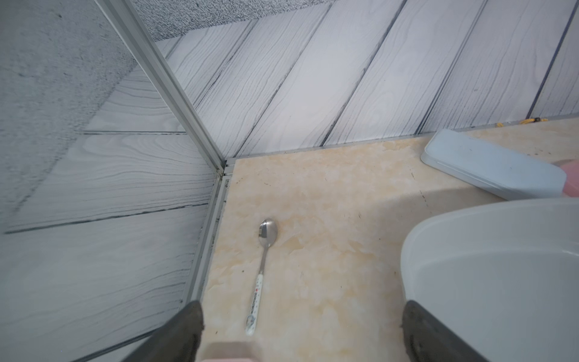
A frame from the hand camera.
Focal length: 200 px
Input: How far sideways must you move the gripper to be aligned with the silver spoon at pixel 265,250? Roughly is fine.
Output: 54 millimeters left
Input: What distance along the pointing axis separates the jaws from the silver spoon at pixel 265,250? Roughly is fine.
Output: 210 millimeters
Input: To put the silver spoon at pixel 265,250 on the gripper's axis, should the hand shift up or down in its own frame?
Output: down
